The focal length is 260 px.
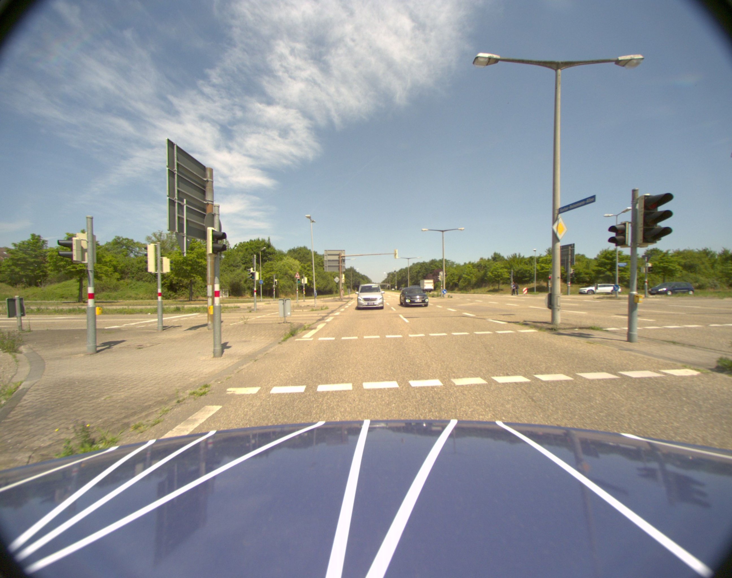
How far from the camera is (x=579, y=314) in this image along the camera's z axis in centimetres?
1306

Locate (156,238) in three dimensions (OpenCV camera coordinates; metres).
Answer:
(-38.19, -9.66, 46.56)

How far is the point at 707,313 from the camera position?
480 inches

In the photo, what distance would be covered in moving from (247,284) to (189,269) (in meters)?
13.4

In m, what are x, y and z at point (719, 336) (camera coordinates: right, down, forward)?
(10.05, 1.27, 7.34)

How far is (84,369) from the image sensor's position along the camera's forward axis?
5825 millimetres

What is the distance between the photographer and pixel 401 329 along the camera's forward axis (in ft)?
32.8

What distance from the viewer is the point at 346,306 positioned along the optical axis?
23.5 metres

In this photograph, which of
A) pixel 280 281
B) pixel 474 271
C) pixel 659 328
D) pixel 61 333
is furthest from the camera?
pixel 474 271

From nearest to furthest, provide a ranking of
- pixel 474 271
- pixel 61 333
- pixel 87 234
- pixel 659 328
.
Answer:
pixel 659 328, pixel 61 333, pixel 87 234, pixel 474 271

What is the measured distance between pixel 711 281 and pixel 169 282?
309ft

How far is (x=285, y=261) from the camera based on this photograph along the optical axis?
53395 millimetres

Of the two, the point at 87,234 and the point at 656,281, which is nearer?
the point at 87,234

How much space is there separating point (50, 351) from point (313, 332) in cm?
775

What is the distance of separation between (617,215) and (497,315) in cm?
1860

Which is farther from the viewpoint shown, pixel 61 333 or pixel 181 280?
pixel 181 280

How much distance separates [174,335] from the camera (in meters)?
9.96

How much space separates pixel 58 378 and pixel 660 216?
13579 millimetres

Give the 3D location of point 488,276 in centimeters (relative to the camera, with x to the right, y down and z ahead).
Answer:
(2674, -344, 5680)

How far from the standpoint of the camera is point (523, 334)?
27.1ft

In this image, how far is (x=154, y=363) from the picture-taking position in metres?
6.14

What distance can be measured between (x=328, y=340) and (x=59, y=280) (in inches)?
2123

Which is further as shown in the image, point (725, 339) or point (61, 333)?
point (61, 333)
